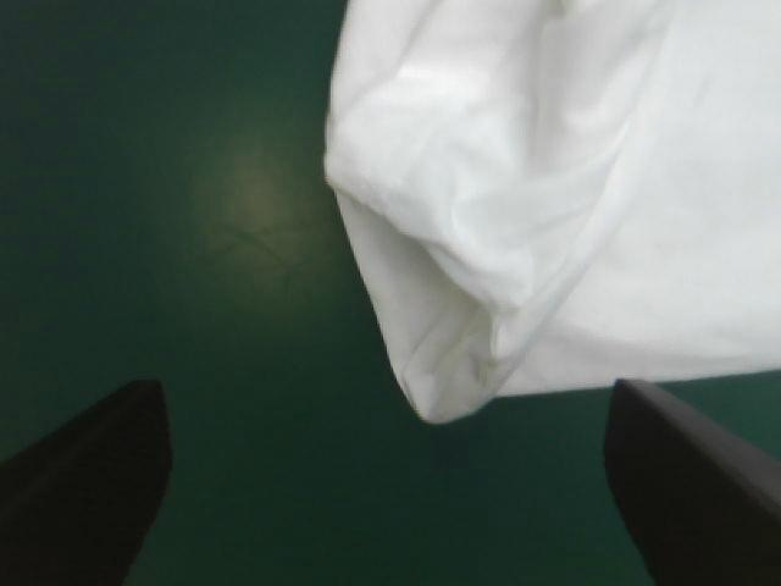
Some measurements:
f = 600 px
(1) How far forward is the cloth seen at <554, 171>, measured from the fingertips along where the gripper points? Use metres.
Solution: 0.069 m
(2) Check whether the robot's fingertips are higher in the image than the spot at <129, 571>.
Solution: Yes
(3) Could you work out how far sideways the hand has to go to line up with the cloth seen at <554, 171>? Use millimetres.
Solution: Right 47 mm
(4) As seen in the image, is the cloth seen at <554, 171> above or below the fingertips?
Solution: Above
